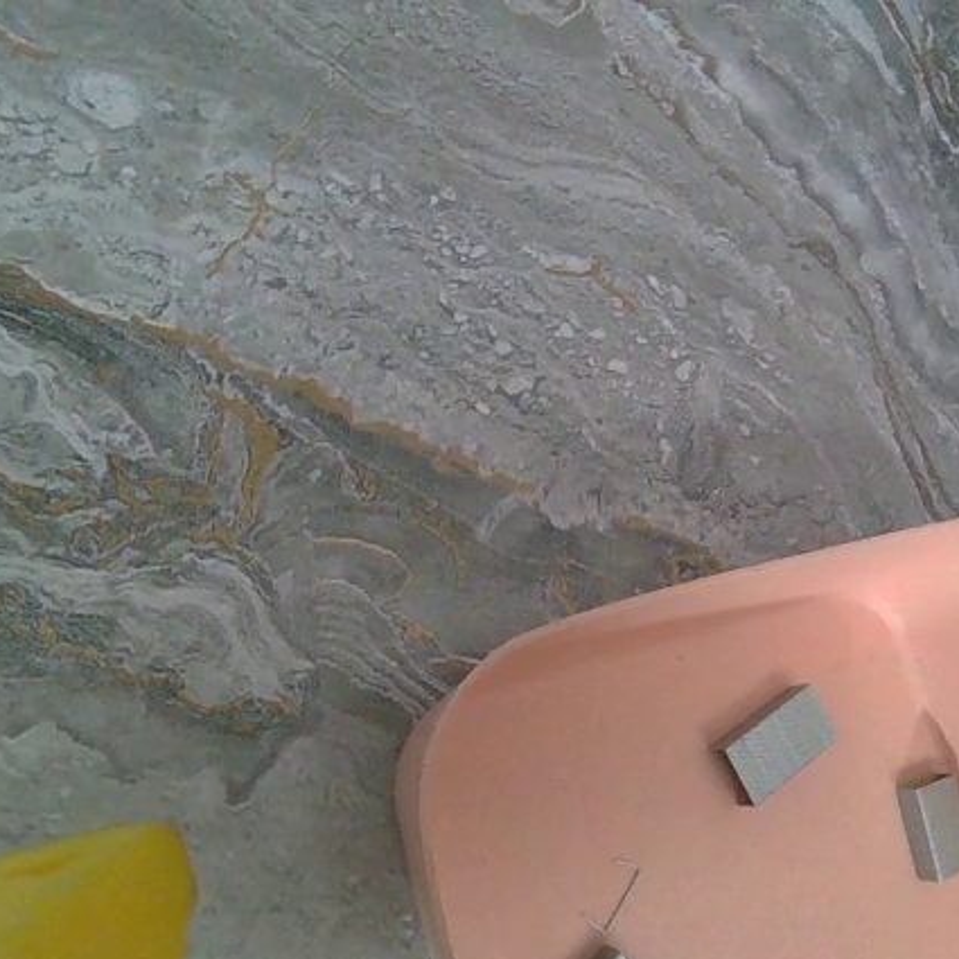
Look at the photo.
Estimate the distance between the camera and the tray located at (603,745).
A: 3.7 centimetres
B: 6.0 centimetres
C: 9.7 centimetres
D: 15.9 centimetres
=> D
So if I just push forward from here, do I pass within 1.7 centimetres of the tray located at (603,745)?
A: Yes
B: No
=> B
